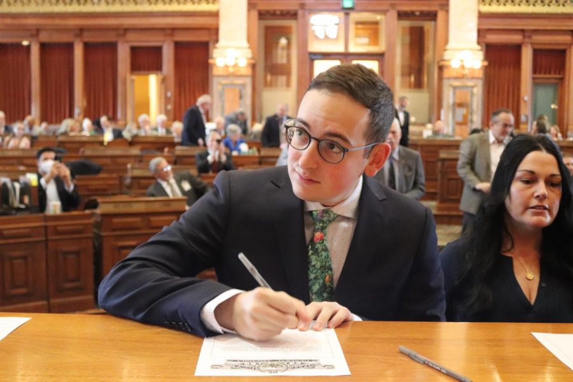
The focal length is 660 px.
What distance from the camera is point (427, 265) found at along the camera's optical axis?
181 cm

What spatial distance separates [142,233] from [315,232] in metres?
4.29

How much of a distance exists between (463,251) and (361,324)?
1.03 m

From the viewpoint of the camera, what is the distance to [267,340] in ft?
4.46

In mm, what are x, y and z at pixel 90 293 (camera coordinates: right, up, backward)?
(-1721, -904, -5762)

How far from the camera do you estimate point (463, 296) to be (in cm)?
229

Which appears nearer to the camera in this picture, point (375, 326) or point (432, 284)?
point (375, 326)

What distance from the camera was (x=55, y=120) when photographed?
17891mm

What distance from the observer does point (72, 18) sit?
17.0 metres

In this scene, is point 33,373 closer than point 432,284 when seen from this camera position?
Yes

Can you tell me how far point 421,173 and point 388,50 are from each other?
1162cm

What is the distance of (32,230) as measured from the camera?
5.52 m

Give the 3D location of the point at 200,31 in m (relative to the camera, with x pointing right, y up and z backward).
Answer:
(-2.22, 4.14, -17.02)

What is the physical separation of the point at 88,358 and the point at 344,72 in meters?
0.89

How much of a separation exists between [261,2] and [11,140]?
291 inches

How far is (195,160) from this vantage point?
10.3 m

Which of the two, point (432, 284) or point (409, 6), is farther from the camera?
point (409, 6)

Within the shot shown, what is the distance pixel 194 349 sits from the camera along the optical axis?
130 cm

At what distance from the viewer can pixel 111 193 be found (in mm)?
8516

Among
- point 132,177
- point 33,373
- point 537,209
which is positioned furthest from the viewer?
point 132,177

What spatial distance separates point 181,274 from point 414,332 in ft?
2.18

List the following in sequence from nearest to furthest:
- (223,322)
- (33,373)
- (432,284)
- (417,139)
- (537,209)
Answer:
(33,373) → (223,322) → (432,284) → (537,209) → (417,139)

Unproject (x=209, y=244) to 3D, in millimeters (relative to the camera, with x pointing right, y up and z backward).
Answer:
(-212, -146, -1799)
